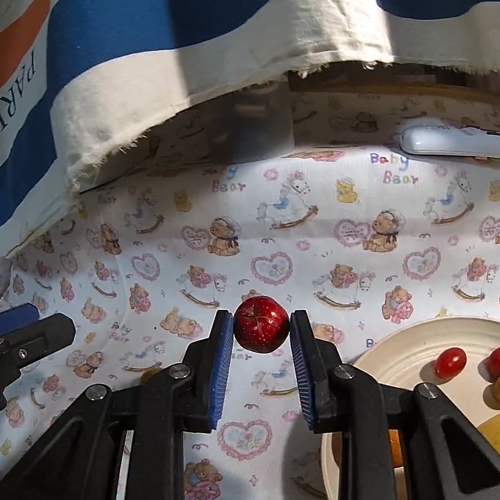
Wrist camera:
deeper object, the cream plate vs the small red apple at <260, 320>:
The cream plate.
the small red apple at <260, 320> width estimate:
2.6 centimetres.
